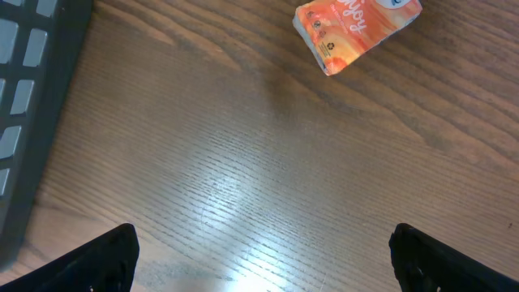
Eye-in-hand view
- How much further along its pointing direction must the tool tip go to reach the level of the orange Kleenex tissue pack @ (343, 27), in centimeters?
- Roughly 12.3 cm ahead of the tips.
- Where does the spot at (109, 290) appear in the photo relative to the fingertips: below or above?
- The spot at (109, 290) appears below the fingertips in the photo.
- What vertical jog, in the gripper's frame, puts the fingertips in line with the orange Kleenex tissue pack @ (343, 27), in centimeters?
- The up/down move of the end effector in its own frame that lines it up with the orange Kleenex tissue pack @ (343, 27) is 6.6 cm up.
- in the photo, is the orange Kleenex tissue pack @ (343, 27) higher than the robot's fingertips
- Yes.
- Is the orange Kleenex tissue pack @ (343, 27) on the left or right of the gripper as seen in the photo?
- For the orange Kleenex tissue pack @ (343, 27), it's right.
